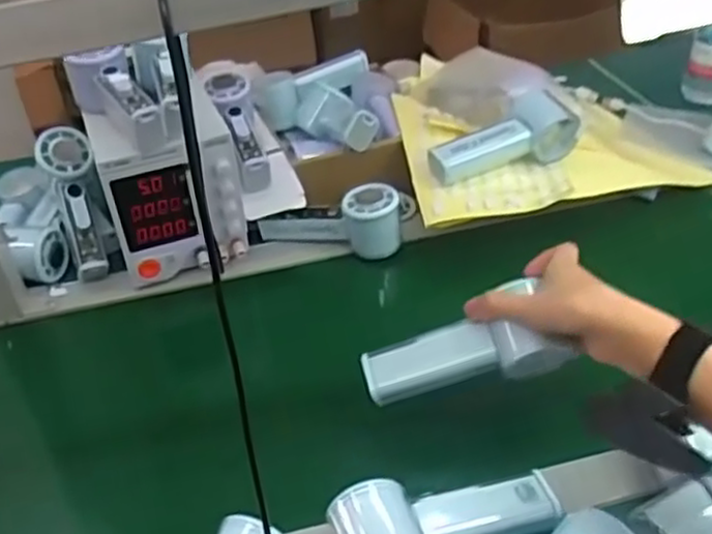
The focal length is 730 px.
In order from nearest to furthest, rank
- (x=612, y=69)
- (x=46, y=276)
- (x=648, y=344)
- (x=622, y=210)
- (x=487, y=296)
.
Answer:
(x=648, y=344) < (x=487, y=296) < (x=46, y=276) < (x=622, y=210) < (x=612, y=69)

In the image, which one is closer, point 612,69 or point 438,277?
point 438,277

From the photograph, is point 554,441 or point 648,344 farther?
point 554,441

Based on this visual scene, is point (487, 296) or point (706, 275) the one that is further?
point (706, 275)

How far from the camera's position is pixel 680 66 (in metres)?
1.054

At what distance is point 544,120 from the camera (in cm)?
78.0

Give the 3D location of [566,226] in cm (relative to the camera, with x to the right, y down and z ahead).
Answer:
(23.8, -4.6, 84.8)

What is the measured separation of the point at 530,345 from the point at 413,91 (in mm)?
502

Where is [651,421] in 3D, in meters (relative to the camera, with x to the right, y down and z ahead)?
(0.170, 0.090, 0.431)

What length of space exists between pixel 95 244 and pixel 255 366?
22.6cm

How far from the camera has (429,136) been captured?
81.3 cm

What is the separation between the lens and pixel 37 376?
82.4cm

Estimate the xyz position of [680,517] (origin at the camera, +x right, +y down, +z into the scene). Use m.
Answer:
(0.213, 0.165, 0.490)

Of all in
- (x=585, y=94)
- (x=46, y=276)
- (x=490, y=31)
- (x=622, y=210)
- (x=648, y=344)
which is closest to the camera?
(x=648, y=344)

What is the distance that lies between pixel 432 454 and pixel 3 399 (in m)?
0.479

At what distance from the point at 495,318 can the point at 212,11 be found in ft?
1.077

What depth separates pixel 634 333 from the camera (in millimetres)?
460

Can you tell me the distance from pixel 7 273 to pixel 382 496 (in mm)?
440

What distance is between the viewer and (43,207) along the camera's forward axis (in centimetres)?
78.6

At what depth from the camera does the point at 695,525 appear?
0.482m

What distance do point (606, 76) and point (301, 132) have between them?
20.97 inches

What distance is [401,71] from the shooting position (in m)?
1.002

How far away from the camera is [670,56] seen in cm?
107.3
